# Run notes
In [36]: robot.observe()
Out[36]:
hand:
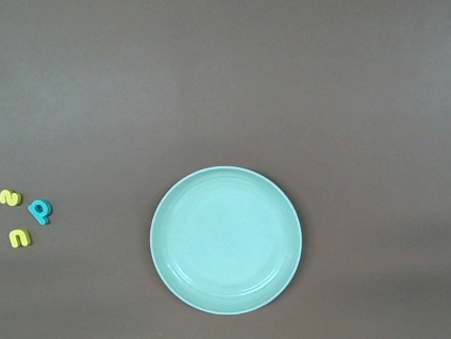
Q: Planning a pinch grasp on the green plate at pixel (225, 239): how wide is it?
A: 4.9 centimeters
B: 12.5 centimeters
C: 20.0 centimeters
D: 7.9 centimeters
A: C
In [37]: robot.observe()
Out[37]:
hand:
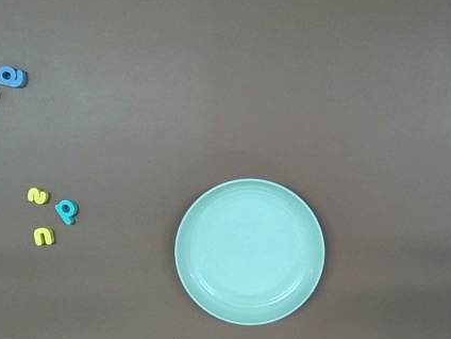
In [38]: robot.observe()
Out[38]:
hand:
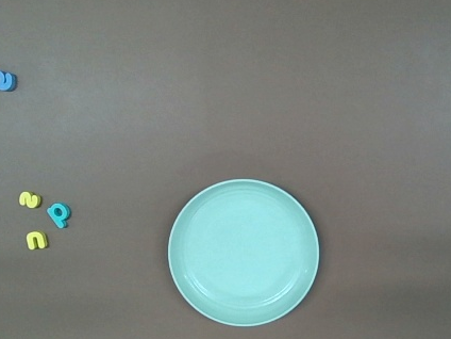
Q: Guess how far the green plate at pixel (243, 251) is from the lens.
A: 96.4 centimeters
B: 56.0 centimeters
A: B
